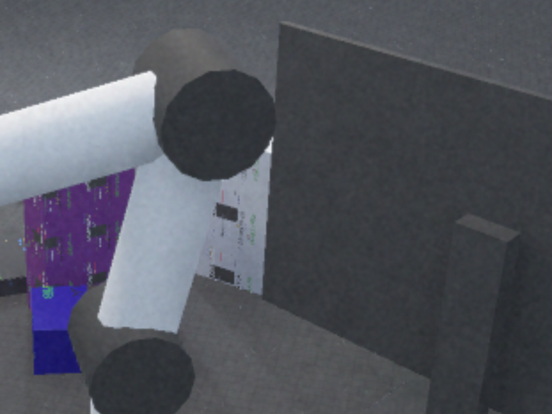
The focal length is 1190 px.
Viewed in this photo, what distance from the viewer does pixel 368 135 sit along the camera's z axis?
122.2 centimetres

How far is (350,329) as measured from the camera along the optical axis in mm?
1322

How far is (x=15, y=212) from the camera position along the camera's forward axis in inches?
67.90

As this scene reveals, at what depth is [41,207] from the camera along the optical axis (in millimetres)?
1378

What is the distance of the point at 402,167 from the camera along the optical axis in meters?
1.208

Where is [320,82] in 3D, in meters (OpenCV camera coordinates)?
(0.044, -0.127, 1.239)

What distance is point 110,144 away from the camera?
0.988m

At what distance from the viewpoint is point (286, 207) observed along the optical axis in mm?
1324

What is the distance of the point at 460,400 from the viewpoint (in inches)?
48.06

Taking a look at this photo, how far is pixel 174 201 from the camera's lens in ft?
3.348

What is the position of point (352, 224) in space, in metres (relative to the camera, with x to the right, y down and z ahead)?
(0.079, 0.019, 1.272)
